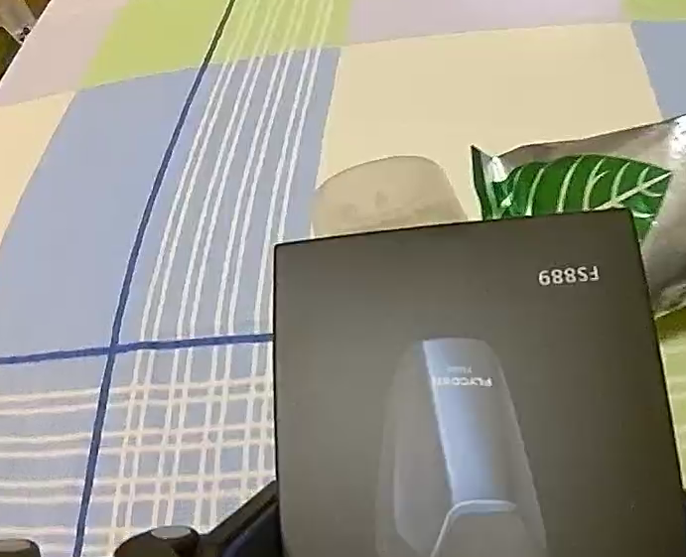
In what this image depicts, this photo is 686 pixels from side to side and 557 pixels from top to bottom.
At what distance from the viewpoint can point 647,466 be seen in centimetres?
12.3

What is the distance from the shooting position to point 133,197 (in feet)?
1.02

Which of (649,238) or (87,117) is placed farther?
(87,117)

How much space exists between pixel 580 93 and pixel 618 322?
0.651 feet

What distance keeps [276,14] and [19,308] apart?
0.684 feet

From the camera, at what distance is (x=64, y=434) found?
24.2cm

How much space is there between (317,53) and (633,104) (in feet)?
0.51

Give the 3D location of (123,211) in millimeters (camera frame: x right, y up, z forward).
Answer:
(-94, 29, 307)

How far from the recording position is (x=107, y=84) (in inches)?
14.76

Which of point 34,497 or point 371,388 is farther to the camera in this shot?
point 34,497

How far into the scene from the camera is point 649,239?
210 millimetres

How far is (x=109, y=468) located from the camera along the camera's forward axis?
0.23 m

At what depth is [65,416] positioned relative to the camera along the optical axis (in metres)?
0.25

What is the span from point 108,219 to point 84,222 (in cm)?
1.2

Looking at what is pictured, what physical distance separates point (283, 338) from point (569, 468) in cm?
6.1

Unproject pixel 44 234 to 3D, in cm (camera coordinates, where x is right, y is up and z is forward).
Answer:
(-13.3, 2.0, 30.9)

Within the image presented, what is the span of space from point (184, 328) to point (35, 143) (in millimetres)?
164

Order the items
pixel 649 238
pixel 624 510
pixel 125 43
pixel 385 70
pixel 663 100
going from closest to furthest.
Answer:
pixel 624 510
pixel 649 238
pixel 663 100
pixel 385 70
pixel 125 43

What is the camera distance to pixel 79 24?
0.43 metres

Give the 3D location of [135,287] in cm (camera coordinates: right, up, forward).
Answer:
(-8.0, -0.3, 27.8)

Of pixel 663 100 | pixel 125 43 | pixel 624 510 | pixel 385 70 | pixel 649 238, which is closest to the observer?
pixel 624 510

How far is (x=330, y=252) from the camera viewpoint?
0.505 ft

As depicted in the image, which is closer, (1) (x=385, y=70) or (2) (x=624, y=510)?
(2) (x=624, y=510)
